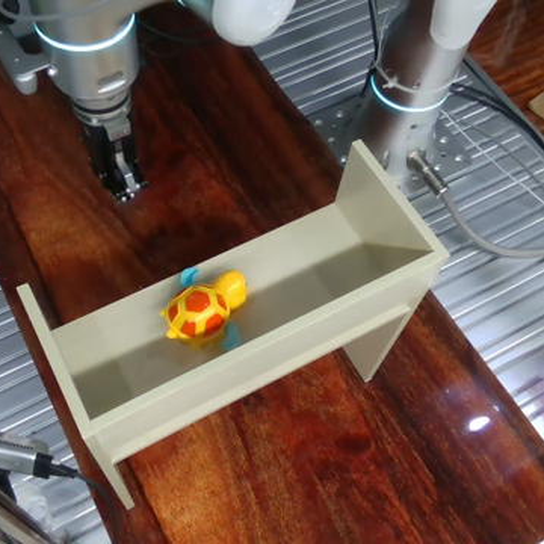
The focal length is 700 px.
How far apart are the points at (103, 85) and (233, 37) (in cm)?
16.0
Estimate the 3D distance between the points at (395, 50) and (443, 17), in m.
0.113
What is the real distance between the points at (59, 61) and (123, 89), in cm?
7.5
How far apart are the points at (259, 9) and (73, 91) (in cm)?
22.4
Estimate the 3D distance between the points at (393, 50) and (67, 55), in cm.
51.6
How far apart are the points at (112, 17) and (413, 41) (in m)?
0.485
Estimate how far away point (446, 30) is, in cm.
92.6
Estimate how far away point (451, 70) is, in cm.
101.6
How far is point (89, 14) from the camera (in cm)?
64.6
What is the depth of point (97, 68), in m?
0.705
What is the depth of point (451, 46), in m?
0.963
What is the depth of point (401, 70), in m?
1.018
